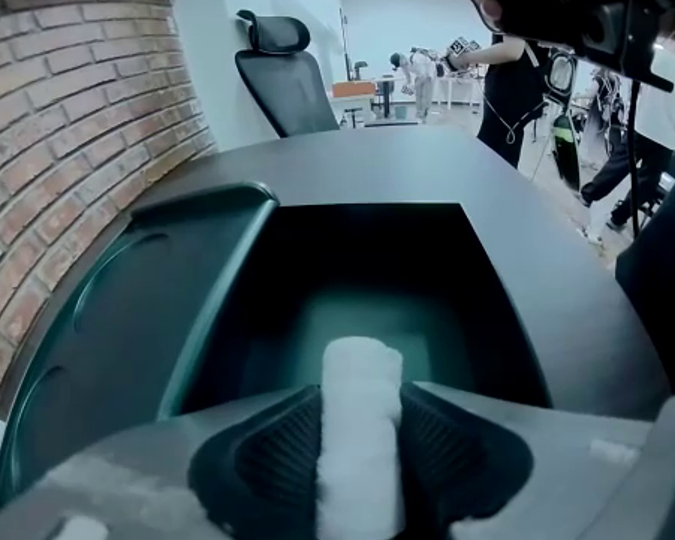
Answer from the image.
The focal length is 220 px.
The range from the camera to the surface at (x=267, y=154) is 44.5 cm.
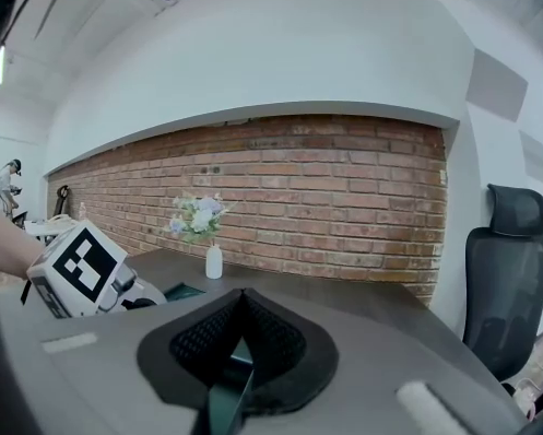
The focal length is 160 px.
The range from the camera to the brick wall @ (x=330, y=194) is 64.3 cm.
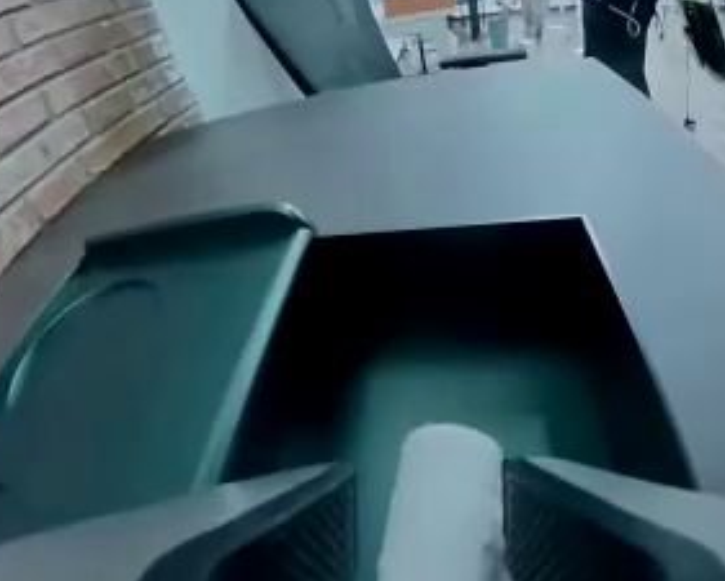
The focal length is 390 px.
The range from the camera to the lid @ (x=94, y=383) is 13.5 cm.
